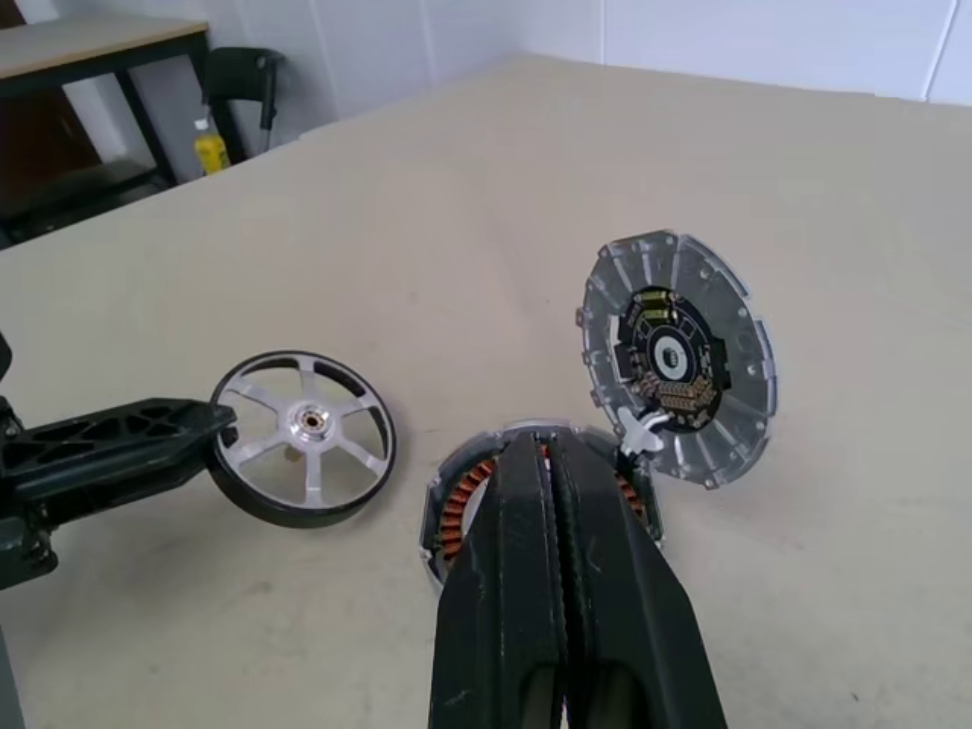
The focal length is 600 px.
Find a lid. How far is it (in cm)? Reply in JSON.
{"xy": [679, 363], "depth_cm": 20.8}
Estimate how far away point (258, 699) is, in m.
0.21
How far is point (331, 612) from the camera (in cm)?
22.7
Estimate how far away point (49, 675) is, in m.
0.22
